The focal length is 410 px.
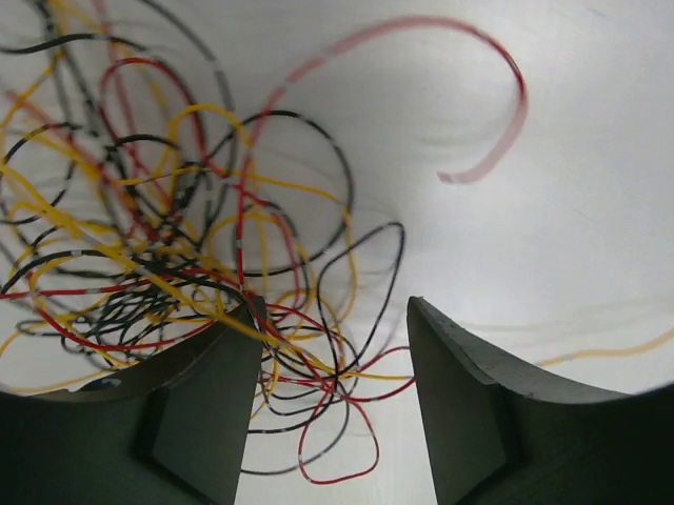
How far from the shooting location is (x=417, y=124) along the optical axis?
0.140 m

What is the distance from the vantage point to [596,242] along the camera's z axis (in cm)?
16.4

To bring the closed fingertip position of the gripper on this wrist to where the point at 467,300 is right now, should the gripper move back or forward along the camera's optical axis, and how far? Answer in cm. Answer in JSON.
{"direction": "forward", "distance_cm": 3.0}

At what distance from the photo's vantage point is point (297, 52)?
5.06 inches

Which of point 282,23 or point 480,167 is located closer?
point 282,23

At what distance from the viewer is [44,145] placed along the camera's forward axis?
5.69 inches

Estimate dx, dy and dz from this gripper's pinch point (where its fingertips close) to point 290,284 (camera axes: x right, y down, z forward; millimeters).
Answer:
(-19, -6, 26)

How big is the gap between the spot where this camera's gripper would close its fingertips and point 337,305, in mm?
32

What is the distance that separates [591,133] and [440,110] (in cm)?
5.3

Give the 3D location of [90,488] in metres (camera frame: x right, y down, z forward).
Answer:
(-0.032, 0.030, 0.053)

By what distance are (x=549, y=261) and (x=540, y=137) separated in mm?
53

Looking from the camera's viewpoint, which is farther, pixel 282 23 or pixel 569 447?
pixel 282 23

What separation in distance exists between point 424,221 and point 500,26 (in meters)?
0.068

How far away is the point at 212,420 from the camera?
0.090 m

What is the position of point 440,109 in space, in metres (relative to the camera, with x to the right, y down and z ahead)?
(0.034, -0.050, 0.137)

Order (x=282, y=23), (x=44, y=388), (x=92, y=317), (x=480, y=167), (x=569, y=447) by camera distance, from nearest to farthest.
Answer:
(x=569, y=447)
(x=282, y=23)
(x=480, y=167)
(x=92, y=317)
(x=44, y=388)

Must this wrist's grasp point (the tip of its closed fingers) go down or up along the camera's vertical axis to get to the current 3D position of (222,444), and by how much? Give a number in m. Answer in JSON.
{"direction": "down", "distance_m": 0.027}

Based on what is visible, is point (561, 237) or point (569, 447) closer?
point (569, 447)

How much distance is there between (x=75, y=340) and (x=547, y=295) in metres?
0.210

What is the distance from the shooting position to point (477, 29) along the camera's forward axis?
4.92 inches

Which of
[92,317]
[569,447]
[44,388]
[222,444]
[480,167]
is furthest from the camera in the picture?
[44,388]

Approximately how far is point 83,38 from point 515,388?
15.3cm

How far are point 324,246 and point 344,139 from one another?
0.143ft

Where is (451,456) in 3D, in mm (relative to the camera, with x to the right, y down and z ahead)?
(25, 45, 93)

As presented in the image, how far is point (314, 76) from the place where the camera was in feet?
0.434

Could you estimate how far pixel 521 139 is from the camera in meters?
0.142

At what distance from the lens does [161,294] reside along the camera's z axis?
0.179 meters
